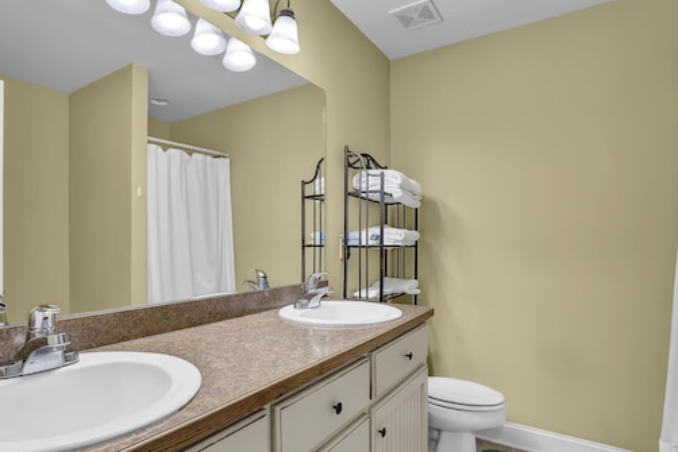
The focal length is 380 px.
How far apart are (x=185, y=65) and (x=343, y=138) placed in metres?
1.00

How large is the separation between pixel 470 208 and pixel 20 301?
2.20m

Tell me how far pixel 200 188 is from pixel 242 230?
253mm

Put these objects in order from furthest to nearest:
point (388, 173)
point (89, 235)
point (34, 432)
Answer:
point (388, 173) → point (89, 235) → point (34, 432)

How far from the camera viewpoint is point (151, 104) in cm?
117

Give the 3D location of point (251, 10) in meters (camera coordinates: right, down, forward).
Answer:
(-0.33, -0.80, 1.41)

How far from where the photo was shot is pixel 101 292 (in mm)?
987

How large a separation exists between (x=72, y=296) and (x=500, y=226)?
7.01ft

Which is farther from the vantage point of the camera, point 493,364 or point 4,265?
point 493,364

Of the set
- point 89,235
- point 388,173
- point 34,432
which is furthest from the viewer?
point 388,173

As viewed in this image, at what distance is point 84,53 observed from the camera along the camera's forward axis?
99 centimetres

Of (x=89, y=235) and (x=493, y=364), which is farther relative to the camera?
(x=493, y=364)

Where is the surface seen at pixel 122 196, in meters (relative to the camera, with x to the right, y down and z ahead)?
(-0.64, -0.09, 1.06)

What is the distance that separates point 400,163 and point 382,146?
175 millimetres

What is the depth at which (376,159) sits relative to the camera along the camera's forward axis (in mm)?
2447

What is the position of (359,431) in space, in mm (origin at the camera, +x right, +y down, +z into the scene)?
(58, 595, 1069)

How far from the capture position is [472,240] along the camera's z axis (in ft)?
7.74

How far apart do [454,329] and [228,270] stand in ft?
5.13

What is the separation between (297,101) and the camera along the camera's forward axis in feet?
5.92

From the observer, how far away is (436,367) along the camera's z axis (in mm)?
2419

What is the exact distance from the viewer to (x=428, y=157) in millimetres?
2515

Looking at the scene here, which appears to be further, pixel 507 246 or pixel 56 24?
pixel 507 246

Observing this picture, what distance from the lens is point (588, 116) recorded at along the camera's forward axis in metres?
2.12
